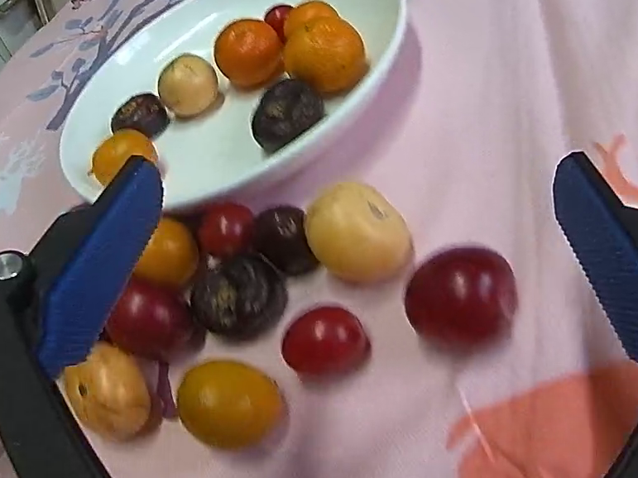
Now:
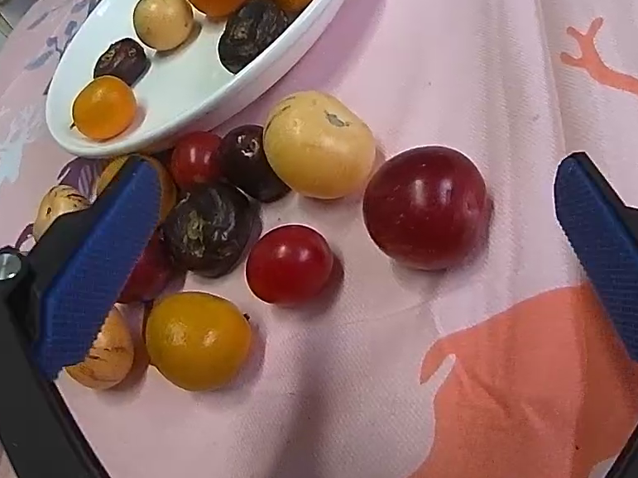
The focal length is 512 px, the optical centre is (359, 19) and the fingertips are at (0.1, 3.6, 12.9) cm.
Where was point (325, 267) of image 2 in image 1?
[358, 345]
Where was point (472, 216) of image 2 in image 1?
[504, 309]
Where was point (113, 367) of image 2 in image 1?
[130, 421]
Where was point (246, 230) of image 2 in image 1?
[276, 302]
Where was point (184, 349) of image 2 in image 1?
[215, 412]
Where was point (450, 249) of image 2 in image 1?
[479, 336]
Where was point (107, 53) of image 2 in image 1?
[127, 105]
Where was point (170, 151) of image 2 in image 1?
[198, 217]
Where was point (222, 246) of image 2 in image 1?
[253, 316]
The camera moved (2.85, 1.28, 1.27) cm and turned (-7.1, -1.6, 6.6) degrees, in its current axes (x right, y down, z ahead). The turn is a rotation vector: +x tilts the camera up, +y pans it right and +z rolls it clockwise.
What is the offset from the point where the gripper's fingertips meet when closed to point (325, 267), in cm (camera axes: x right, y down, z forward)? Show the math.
In image 1: (358, 345)
Lens distortion: too large to triangulate
Estimated depth ≈ 15.5 cm
Right of the camera ≈ -1.1 cm
Down from the camera ≈ 8.2 cm
From the fingertips = (right, down, depth) - fingertips = (-1.1, 8.2, 15.5) - (0.1, 3.6, 12.9) = (-1.2, 4.6, 2.6) cm
Between the fingers? no
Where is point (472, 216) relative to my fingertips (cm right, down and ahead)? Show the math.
In image 1: (504, 309)
Lens distortion: too large to triangulate
Estimated depth ≈ 14.0 cm
Right of the camera ≈ 3.3 cm
Down from the camera ≈ 5.8 cm
From the fingertips = (right, down, depth) - fingertips = (3.3, 5.8, 14.0) - (0.1, 3.6, 12.9) = (3.2, 2.2, 1.1) cm
Between the fingers? no
